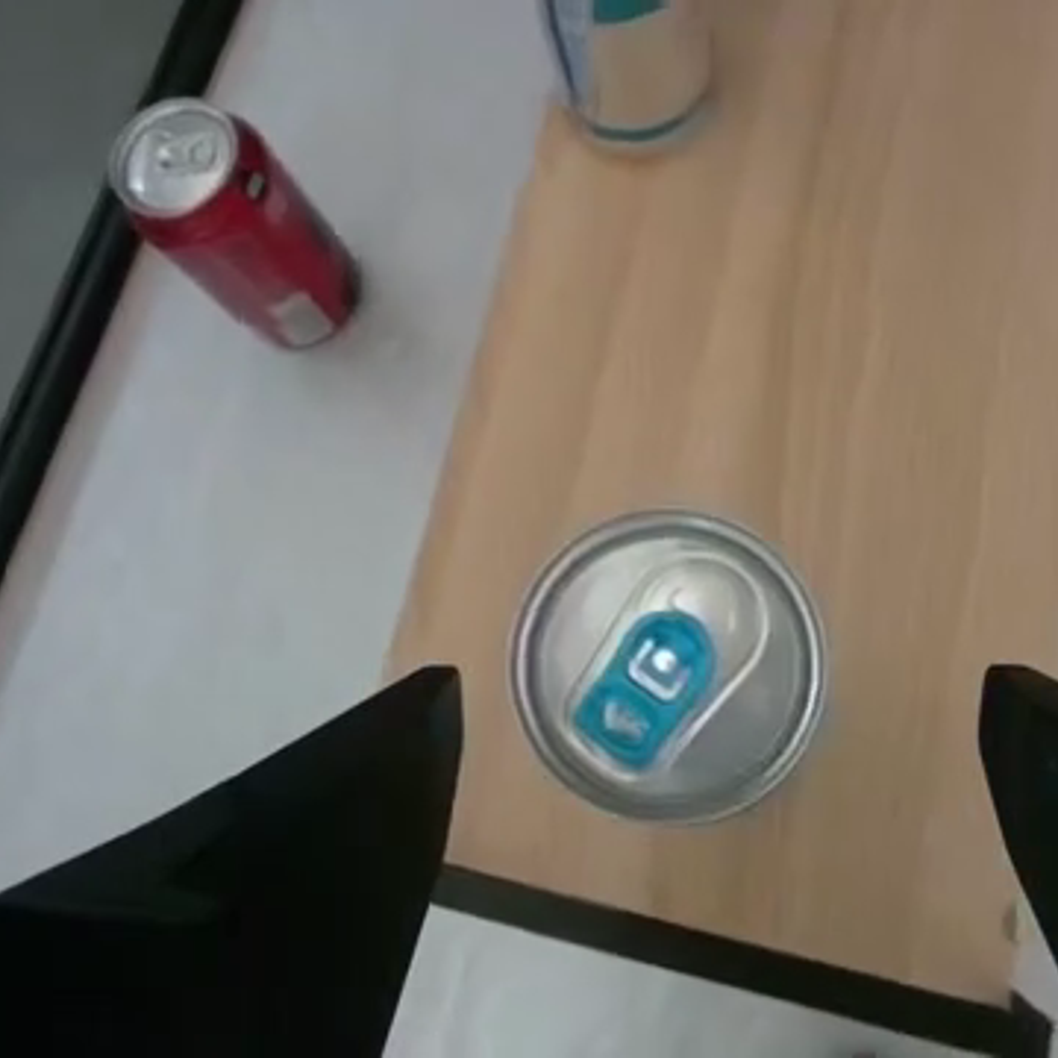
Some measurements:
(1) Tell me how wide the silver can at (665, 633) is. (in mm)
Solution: 50 mm
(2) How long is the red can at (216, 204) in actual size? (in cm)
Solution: 12.2 cm
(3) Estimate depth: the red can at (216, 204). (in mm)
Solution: 375 mm
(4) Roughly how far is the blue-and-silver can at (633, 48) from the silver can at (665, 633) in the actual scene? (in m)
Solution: 0.207 m
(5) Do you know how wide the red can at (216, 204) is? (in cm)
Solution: 5.9 cm
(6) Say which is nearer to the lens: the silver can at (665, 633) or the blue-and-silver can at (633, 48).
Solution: the silver can
